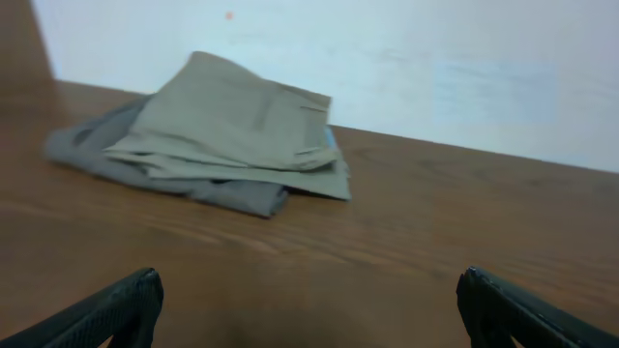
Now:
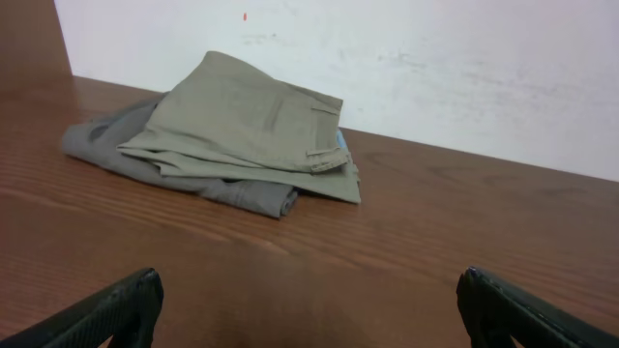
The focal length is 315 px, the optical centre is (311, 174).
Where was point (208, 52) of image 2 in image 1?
[193, 53]
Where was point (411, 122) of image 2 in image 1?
[399, 117]
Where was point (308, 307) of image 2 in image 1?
[300, 306]
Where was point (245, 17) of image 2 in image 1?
[229, 17]
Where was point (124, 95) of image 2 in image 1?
[109, 98]
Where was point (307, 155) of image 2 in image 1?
[295, 153]
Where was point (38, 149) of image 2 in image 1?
[20, 155]
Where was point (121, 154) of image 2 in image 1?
[107, 158]
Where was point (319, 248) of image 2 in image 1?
[310, 246]
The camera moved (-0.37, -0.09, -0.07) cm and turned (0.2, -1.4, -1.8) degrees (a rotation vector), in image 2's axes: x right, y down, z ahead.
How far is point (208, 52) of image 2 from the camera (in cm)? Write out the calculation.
Same point in image 1: (193, 53)
Lens distortion: small
Corrected for the turn = (193, 53) rotated by (-0.2, 1.4, 1.8) degrees = (206, 52)
Parallax in x = 206 - 208 = -2 px, too small to triangulate
Depth ~ 55.7 cm
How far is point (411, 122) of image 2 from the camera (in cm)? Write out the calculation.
Same point in image 1: (399, 117)
Lens distortion: small
Corrected for the turn = (399, 117) rotated by (-0.2, 1.4, 1.8) degrees = (409, 121)
Parallax in x = 409 - 411 = -2 px, too small to triangulate
Depth ~ 58.4 cm
